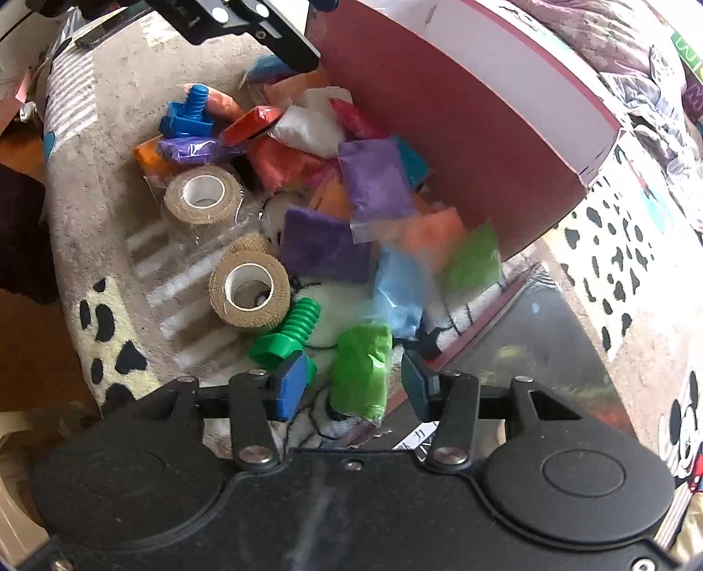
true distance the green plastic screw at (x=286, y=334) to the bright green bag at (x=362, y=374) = 5 cm
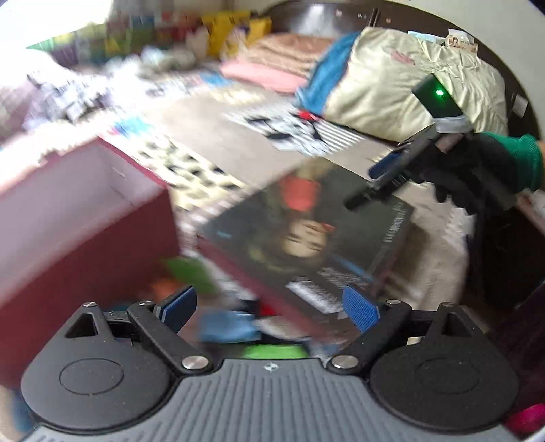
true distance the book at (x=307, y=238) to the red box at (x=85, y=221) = 31 cm
